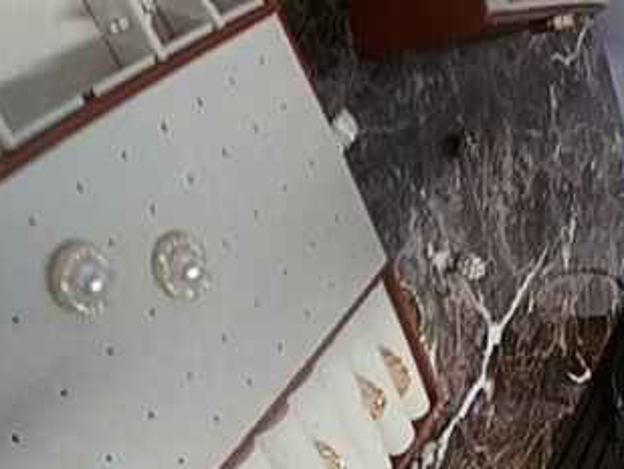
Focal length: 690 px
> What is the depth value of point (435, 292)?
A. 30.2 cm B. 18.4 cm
A
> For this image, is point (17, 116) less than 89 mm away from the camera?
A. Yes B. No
B
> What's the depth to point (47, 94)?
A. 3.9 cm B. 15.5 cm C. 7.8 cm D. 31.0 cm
B
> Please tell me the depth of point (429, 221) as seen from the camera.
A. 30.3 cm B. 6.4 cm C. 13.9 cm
A
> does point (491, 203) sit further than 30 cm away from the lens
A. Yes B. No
A
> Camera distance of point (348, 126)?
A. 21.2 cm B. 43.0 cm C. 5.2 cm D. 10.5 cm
A
